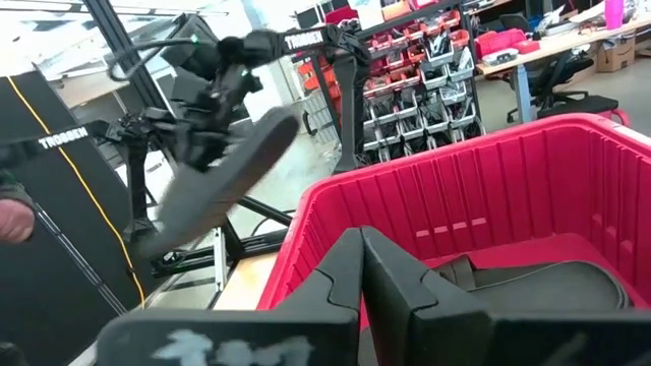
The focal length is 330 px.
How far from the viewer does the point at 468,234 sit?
0.561m

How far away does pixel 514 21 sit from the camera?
2.563 meters

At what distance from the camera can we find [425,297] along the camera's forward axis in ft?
0.201

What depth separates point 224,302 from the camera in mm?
712

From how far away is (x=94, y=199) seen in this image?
7.303 ft

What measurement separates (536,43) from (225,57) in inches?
84.72

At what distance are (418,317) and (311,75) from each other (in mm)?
2746

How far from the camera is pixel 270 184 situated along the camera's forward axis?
371.7 cm

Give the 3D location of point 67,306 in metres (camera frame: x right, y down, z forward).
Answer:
(-1.654, 0.780, 2.087)

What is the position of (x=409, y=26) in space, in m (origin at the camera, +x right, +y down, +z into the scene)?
(0.518, -0.983, 2.043)

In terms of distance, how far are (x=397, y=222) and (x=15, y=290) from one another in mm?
2367

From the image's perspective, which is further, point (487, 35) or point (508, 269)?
point (487, 35)

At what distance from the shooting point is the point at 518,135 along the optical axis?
0.486 metres

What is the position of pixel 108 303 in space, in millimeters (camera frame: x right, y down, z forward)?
(-1529, 834, 2292)

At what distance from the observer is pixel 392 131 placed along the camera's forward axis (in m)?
2.315

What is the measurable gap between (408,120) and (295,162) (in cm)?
207.8

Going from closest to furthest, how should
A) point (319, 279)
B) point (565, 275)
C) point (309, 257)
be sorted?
point (319, 279), point (565, 275), point (309, 257)

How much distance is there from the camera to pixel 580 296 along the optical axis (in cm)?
31.1

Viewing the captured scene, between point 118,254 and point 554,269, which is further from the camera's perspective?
point 118,254

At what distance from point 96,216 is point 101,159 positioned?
393 millimetres

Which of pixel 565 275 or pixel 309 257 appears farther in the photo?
pixel 309 257

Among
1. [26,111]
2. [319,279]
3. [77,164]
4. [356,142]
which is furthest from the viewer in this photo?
[77,164]

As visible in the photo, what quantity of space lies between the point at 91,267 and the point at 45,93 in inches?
44.73
